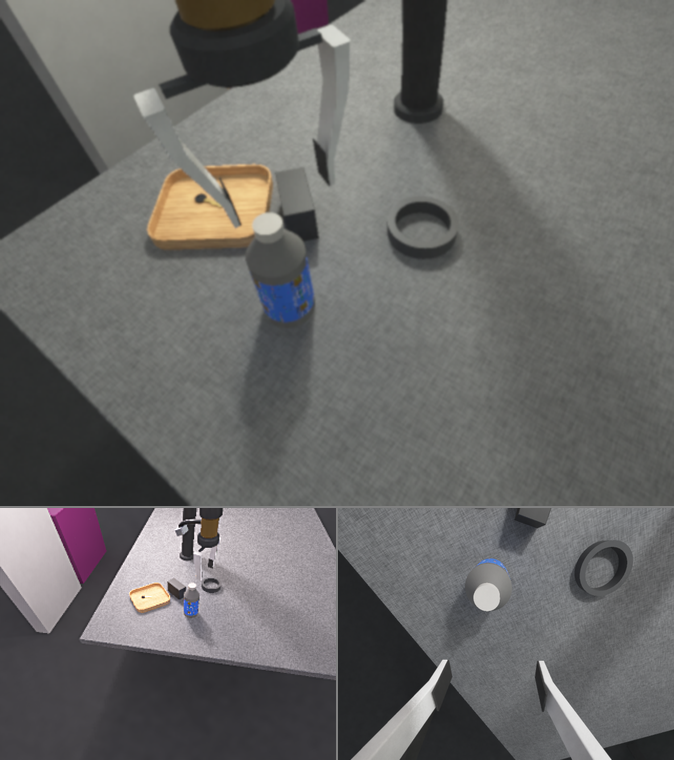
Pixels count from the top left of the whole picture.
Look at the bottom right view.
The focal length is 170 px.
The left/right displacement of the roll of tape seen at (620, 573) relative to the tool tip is 9 inches to the right.
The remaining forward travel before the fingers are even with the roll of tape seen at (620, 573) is 9 inches.
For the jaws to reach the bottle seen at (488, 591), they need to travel 0 inches to the left, 2 inches up and 3 inches forward.
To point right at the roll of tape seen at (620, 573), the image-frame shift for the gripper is up.
